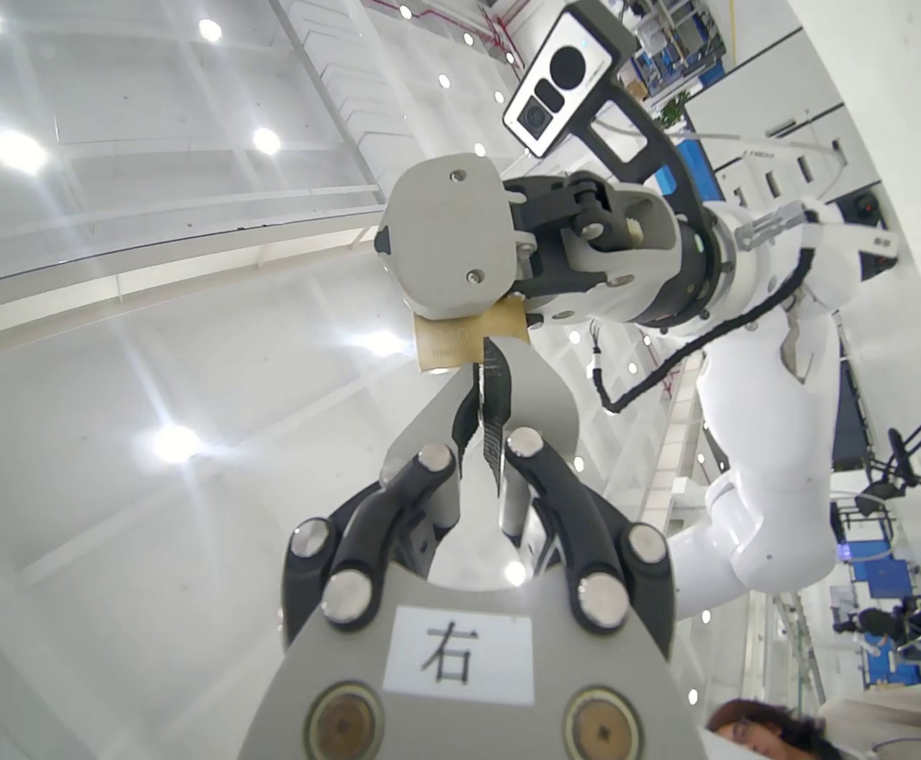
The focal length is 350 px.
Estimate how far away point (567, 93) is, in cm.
16.3
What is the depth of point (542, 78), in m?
0.17
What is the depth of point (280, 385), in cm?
333.6
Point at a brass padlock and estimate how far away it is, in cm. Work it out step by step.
Position in the image: (468, 340)
Opposite edges: (416, 344), (526, 324)
Size in pixels = √((526 − 416)² + (344 − 324)²) = 112 px
Actual size ≈ 4.2 cm
Depth = focal length × actual size ÷ size in pixels = 350 × 4.2 ÷ 112 = 13.1 cm
